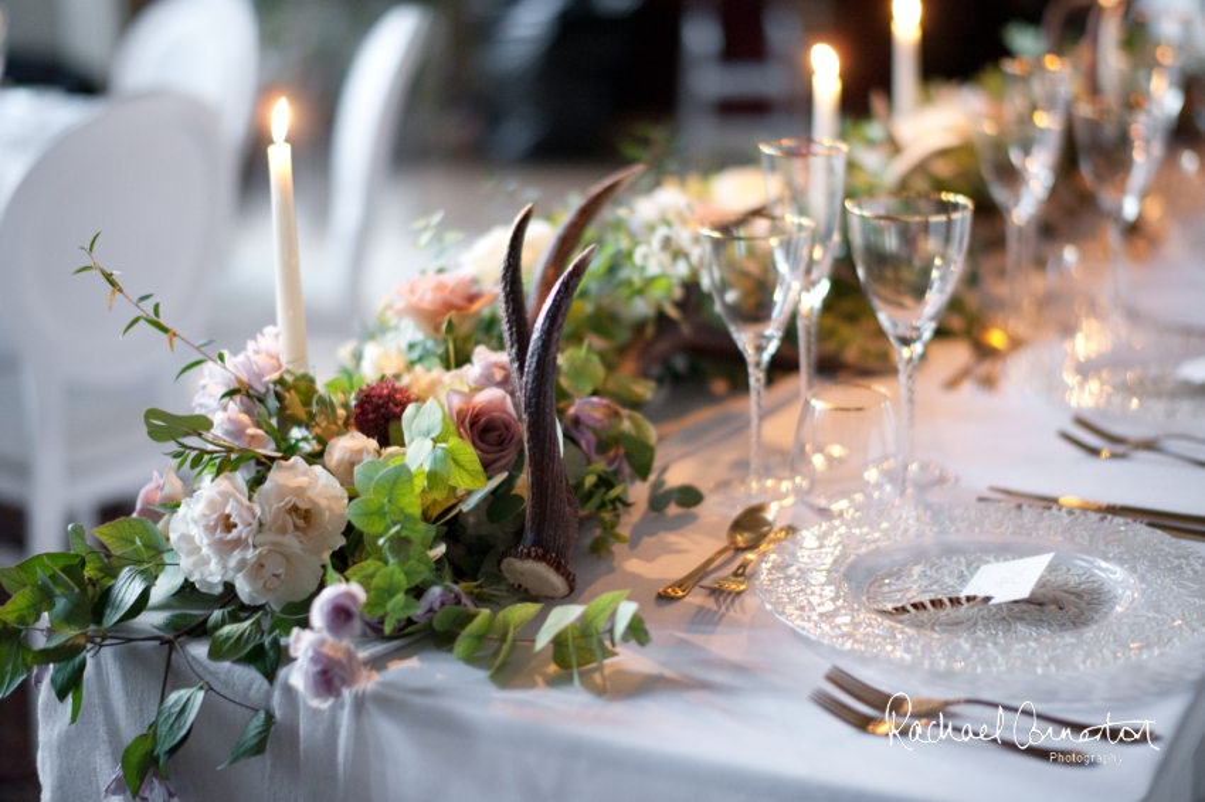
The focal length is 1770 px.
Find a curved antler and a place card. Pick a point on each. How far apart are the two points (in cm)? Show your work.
Curved antler: at (547, 455), depth ≈ 114.9 cm
Place card: at (1008, 578), depth ≈ 113.7 cm
Gap across the image ≈ 30.7 cm
Depth gap = 114.9 − 113.7 = 1.2 cm
Distance = √(gap across the image² + depth gap²) = √(30.7² + 1.2²) = 30.7 cm
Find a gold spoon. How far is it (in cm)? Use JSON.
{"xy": [736, 541], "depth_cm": 126.7}
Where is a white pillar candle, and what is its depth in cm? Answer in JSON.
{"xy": [285, 245], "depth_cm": 120.2}
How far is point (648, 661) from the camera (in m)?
1.10
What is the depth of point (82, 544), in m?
1.16
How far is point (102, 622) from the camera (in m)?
1.13
